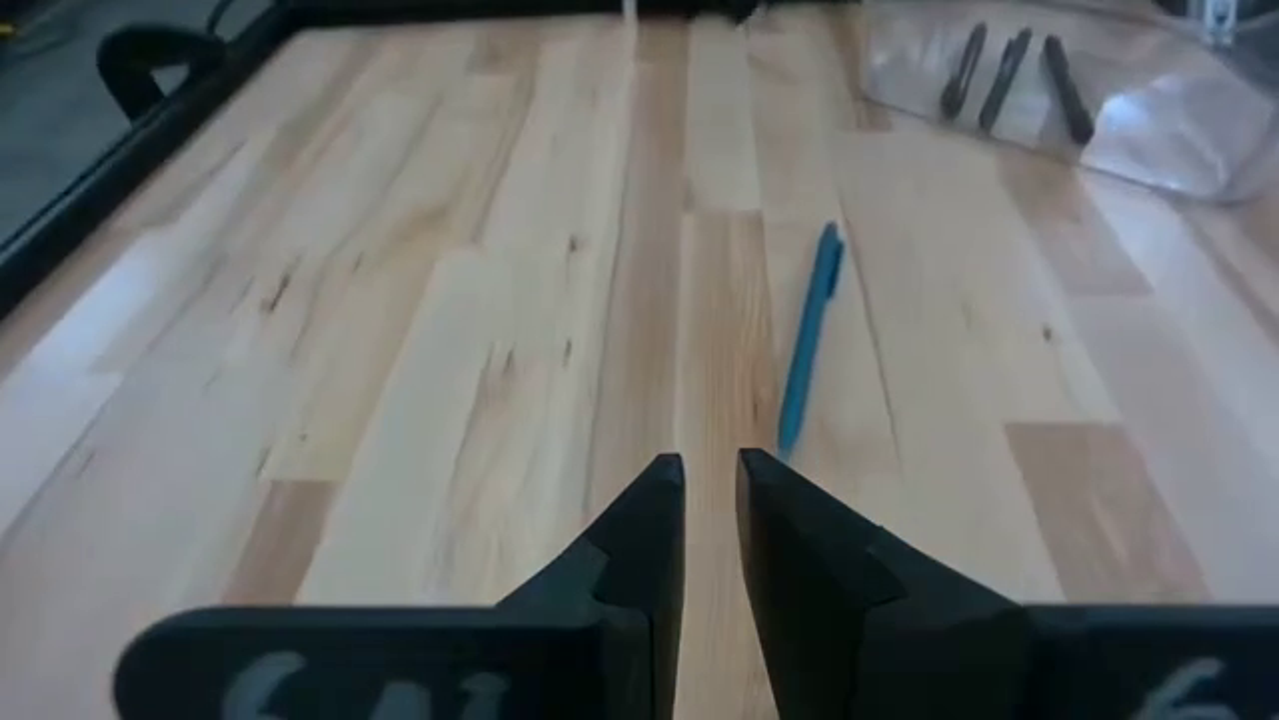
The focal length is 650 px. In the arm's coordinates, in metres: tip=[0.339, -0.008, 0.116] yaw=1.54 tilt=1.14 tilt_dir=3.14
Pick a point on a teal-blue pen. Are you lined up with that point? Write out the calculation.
Teal-blue pen: pixel (824, 281)
Going straight down, the gripper lands at: (702, 717)
Gap right in the image ≈ 0.070 m
Gap up in the image ≈ 0.191 m
Image right, in the arm's axes = (cos(yaw), sin(yaw)) = (cos(1.54), sin(1.54)) = (0.031, 1.000)
Image up, in the arm's axes = (-sin(yaw), cos(yaw)) = (-1.000, 0.031)
Move = gap right × image right + gap up × image up = 0.070 × (0.031, 1.000) + 0.191 × (-1.000, 0.031) = (-0.189, 0.076) m
Goal = tip + move = (0.339, -0.008) + (-0.189, 0.076) = (0.150, 0.068) m
Distance to move = √((-0.189)² + 0.076²) = 0.204 m
Lined up (within 0.02 m)? 0.204 ≥ 0.02, so no
